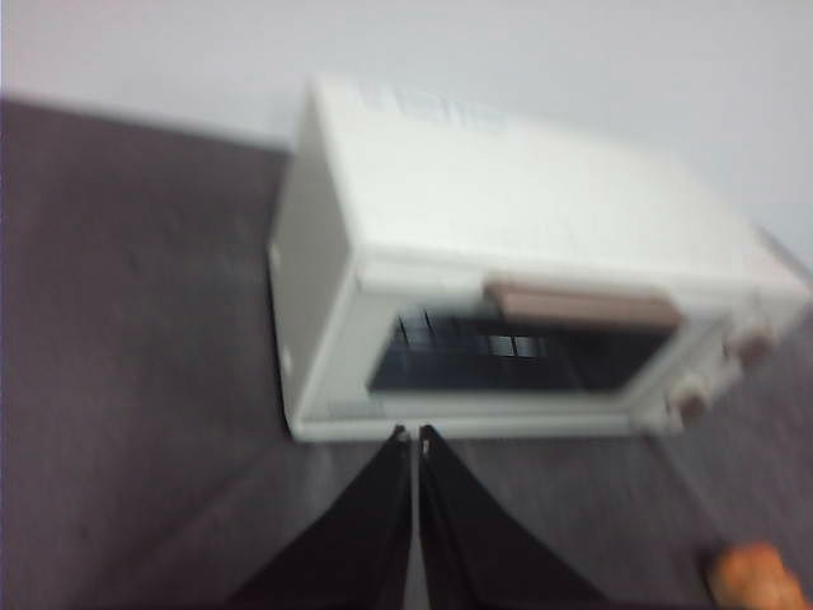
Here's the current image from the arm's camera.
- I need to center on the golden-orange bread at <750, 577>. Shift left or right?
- right
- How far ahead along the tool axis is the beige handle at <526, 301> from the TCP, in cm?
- 18.3 cm
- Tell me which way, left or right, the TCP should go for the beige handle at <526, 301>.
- right
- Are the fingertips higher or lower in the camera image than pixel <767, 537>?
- higher
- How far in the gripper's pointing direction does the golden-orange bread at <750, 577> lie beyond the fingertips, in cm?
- 21.5 cm
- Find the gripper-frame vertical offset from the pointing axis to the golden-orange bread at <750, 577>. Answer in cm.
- down: 26.7 cm
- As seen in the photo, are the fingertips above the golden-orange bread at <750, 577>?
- yes
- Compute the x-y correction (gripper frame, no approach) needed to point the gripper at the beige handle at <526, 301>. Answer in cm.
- right: 6.1 cm, down: 3.8 cm
